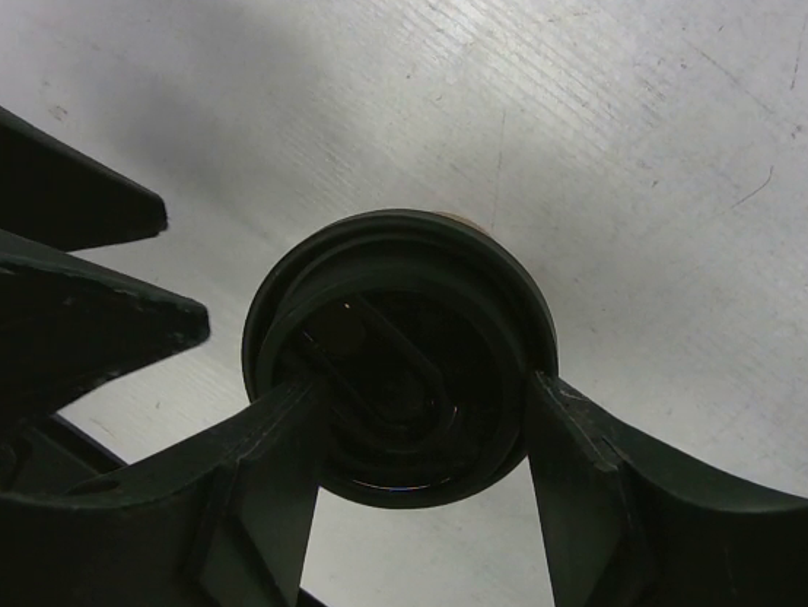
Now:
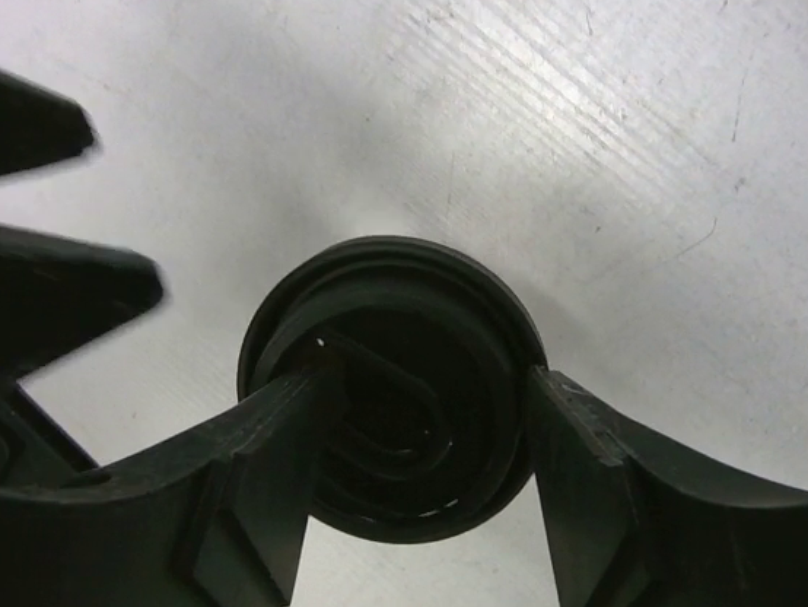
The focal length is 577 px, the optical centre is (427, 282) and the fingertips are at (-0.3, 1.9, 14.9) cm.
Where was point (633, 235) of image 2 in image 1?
[690, 188]
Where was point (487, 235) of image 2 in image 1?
[541, 194]
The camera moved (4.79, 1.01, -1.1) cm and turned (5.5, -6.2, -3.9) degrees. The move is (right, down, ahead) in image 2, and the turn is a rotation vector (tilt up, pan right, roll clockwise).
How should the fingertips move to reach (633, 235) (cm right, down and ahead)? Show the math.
In image 1: (690, 188)
Lens distortion: small
With the camera's turn undone = (690, 188) rotated by (-5.5, 6.2, 3.9) degrees = (771, 261)
Disparity in x = 771 - 633 = 138 px
Pixels from centre = 771 - 427 = 344 px
Depth = (focal length * move right - pixels from centre * move ahead) / disparity = (577 * 4.79 - 344 * (-1.1)) / 138 = (2763.83 - (-378.4)) / 138 = 3142.23 / 138 = 22.8 cm
Right of the camera = (x - centre x) * depth / focal length = (633 - 427) * 22.8 / 577 = 8.1 cm
Down from the camera = (y - centre y) * depth / focal length = (235 - 282) * 22.8 / 577 = -1.9 cm
From the fingertips = (right, down, depth) - fingertips = (8.1, -1.9, 22.8) - (-0.3, 1.9, 14.9) = (8.4, -3.8, 7.9) cm
Would the fingertips close on that exact spot? no
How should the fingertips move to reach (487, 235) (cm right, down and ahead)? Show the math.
In image 1: (541, 194)
Lens distortion: small
With the camera's turn undone = (541, 194) rotated by (-5.5, 6.2, 3.9) degrees = (610, 259)
Disparity in x = 610 - 487 = 123 px
Pixels from centre = 610 - 427 = 183 px
Depth = (focal length * move right - pixels from centre * move ahead) / disparity = (577 * 4.79 - 183 * (-1.1)) / 123 = (2763.83 - (-201.3)) / 123 = 2965.13 / 123 = 24.1 cm
Right of the camera = (x - centre x) * depth / focal length = (487 - 427) * 24.1 / 577 = 2.5 cm
Down from the camera = (y - centre y) * depth / focal length = (235 - 282) * 24.1 / 577 = -2.0 cm
From the fingertips = (right, down, depth) - fingertips = (2.5, -2.0, 24.1) - (-0.3, 1.9, 14.9) = (2.8, -3.9, 9.2) cm
Would the fingertips close on that exact spot? no
